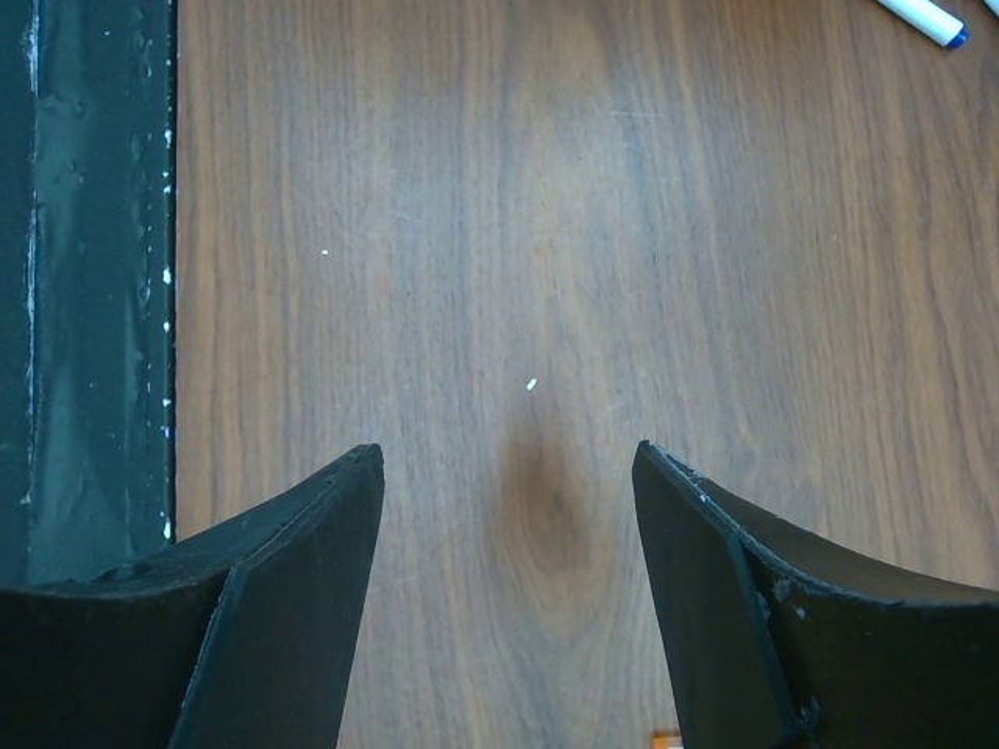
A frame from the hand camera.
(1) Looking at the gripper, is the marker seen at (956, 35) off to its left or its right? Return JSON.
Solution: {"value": "right"}
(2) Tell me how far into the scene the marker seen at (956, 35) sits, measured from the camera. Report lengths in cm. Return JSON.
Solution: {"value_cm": 26.8}
